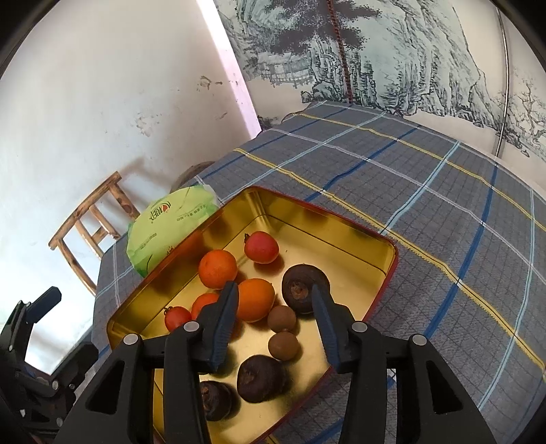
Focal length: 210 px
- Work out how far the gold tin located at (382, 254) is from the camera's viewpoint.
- 159 millimetres
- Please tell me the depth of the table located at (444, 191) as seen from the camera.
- 219 millimetres
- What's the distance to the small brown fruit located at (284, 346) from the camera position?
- 141 millimetres
